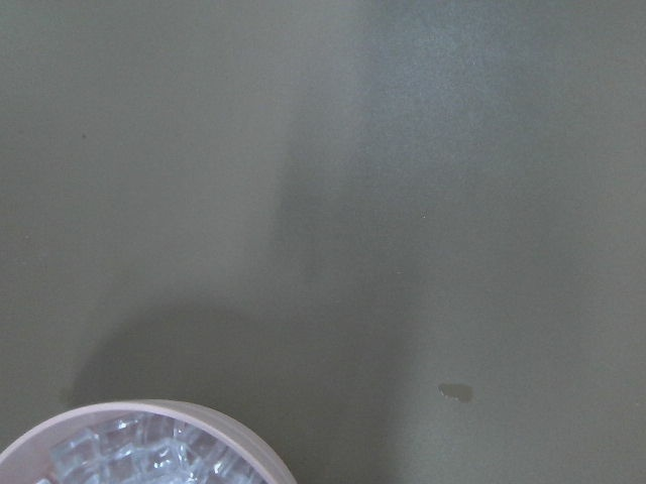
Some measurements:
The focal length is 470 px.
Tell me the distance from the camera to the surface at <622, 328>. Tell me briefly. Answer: 11.6 inches.
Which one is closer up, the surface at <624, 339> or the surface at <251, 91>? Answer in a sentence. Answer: Pretty sure it's the surface at <624, 339>.
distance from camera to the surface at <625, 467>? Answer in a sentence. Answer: The depth is 11.3 inches.
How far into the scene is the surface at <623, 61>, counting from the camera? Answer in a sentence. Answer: The surface at <623, 61> sits about 12.1 inches away.
